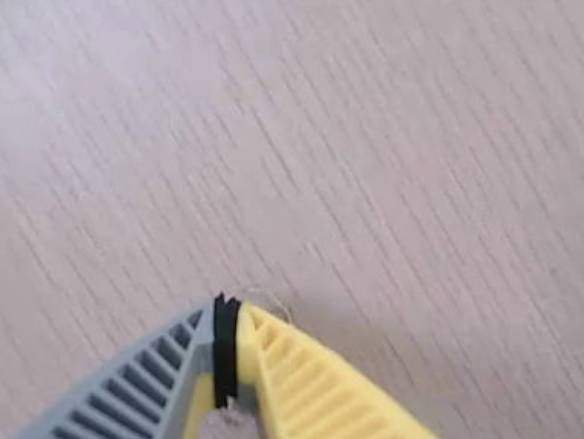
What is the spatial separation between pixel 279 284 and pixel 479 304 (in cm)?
3.8

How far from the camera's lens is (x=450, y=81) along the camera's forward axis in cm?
12.8

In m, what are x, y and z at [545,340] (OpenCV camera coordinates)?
(0.048, 0.023, 0.133)

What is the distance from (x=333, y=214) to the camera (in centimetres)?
13.3

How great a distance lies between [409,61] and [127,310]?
0.073 meters

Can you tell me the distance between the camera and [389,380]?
0.137 meters

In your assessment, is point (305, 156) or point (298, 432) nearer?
point (298, 432)

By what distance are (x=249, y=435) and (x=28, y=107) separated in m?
0.079

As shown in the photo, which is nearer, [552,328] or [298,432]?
[298,432]

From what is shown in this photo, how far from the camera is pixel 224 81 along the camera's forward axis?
132mm

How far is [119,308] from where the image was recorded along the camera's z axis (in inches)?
5.50

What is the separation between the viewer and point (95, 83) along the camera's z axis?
0.134m

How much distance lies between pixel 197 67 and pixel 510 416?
0.295ft

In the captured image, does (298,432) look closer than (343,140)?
Yes

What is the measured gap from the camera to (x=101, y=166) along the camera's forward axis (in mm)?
136

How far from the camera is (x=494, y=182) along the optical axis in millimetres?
130

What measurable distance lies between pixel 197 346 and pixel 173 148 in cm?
4.3

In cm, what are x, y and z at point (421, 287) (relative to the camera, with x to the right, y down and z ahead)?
(2.5, 1.3, 13.4)

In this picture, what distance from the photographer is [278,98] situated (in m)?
0.131

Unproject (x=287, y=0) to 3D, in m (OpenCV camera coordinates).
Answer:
(-0.001, -0.041, 0.129)
